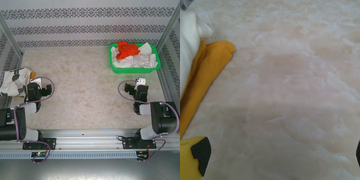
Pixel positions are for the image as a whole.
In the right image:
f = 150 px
**Question:** What's the spacing between the jaw tips and the mustard-yellow t-shirt at pixel (206, 71)? (Unit: mm) Tell me briefly.
**Answer:** Close to 155 millimetres.

